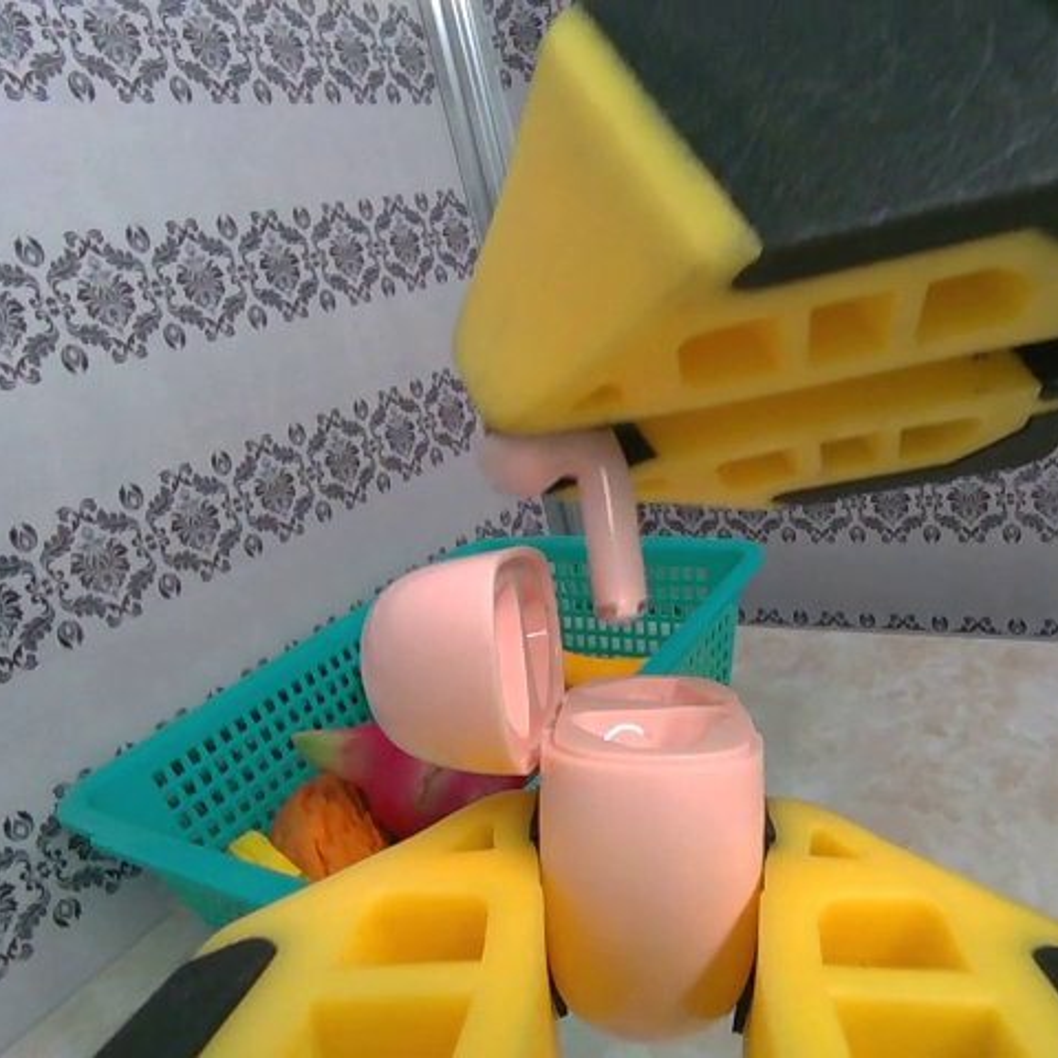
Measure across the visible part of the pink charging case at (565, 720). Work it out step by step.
Real size ~ 4.6 cm
Opposite edges: (458, 559), (743, 987)
Size in the image = sqrt((743 - 458)**2 + (987 - 559)**2) = 514 px
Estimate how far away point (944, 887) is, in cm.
7.0
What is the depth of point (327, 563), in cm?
60.1
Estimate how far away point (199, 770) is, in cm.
48.7
